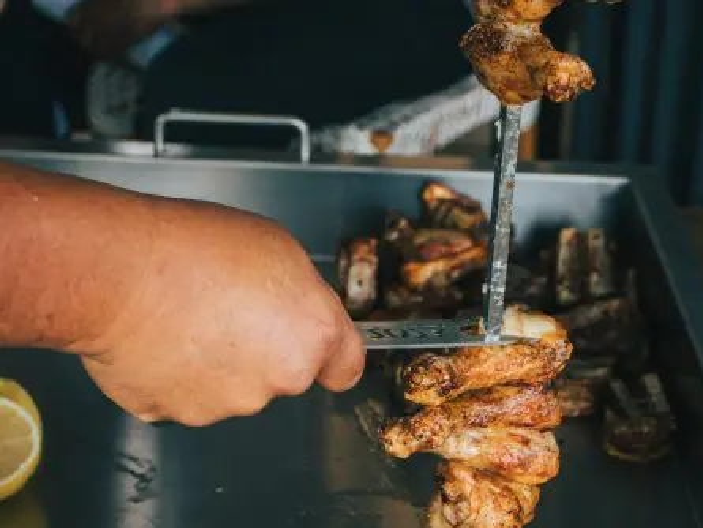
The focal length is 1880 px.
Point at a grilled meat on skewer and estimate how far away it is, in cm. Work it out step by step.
Position in the image: (473, 418)
Opposite edges: (381, 438), (555, 399)
Span in the image = √((555 - 381)² + (438 - 399)²) = 178 px
Physical span ≈ 10.3 cm
Depth = focal length × physical span / span in the image = 1880 × 10.3 / 178 = 108.8 cm
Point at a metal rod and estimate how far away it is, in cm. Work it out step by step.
Position in the image: (503, 223)
Opposite edges: (490, 340), (515, 106)
Span in the image = √((515 - 490)² + (340 - 106)²) = 235 px
Physical span ≈ 13.3 cm
Depth = focal length × physical span / span in the image = 1880 × 13.3 / 235 = 106.4 cm
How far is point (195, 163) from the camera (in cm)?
139.8
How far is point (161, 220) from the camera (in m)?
0.969
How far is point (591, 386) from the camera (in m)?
1.275
